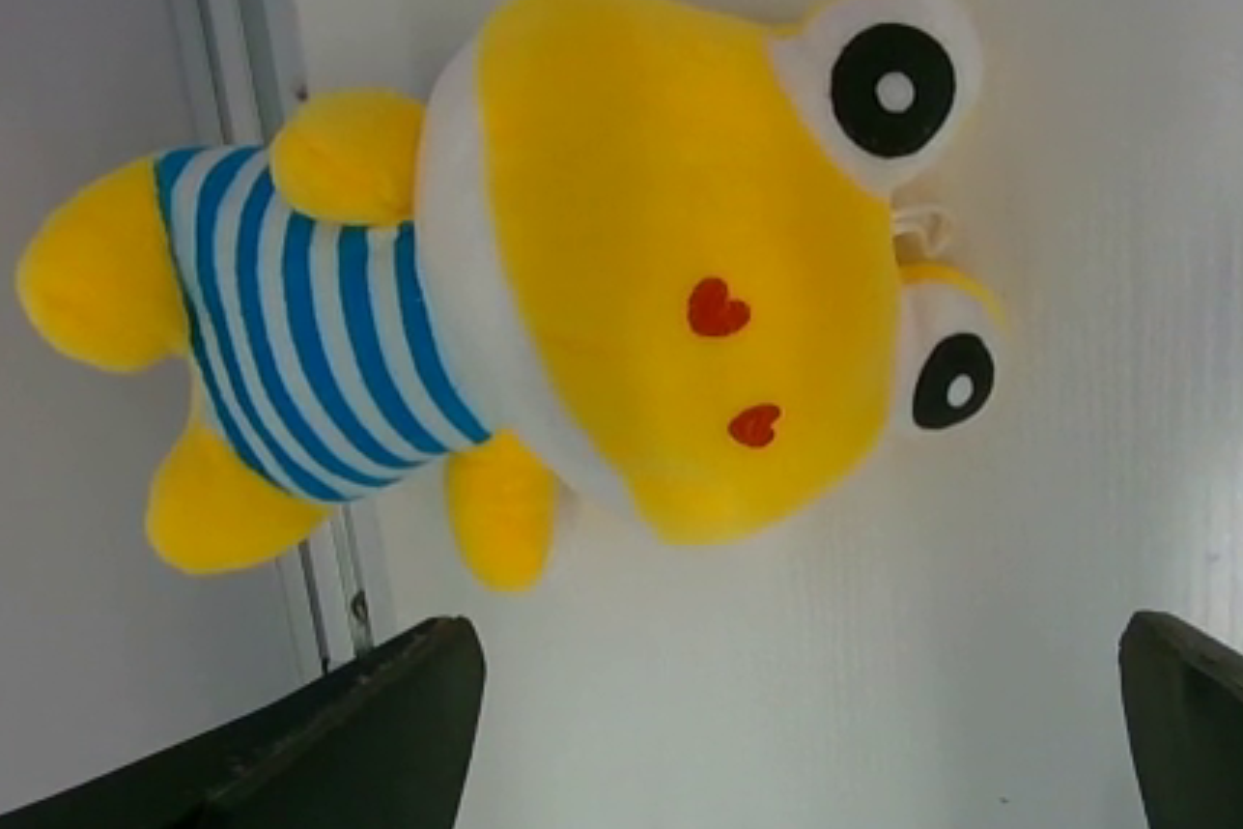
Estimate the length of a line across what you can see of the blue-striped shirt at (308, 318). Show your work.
Physical size ≈ 8.0 cm
Edge pixels: (247, 149), (371, 489)
Size in pixels = √((371 − 247)² + (489 − 149)²) = 362 px
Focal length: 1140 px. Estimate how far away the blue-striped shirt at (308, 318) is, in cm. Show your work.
Depth = focal length × physical size / size in pixels = 1140 × 8.0 / 362 = 25.2 cm
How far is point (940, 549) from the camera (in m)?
0.288
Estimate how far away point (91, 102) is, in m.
0.318
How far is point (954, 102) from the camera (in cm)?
21.0
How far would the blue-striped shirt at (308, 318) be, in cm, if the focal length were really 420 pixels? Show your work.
Depth = focal length × physical size / size in pixels = 420 × 8.0 / 362 = 9.3 cm
